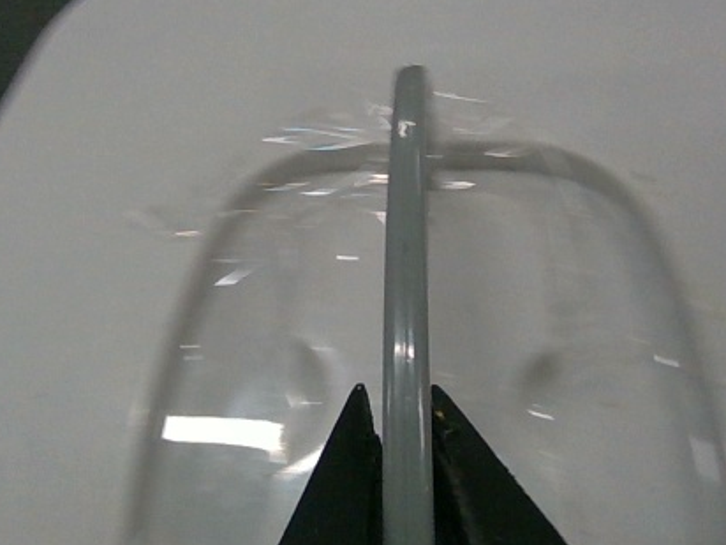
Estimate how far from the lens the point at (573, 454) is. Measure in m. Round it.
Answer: 0.12
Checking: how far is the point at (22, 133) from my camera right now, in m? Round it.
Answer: 0.19
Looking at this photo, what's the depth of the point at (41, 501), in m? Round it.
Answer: 0.13
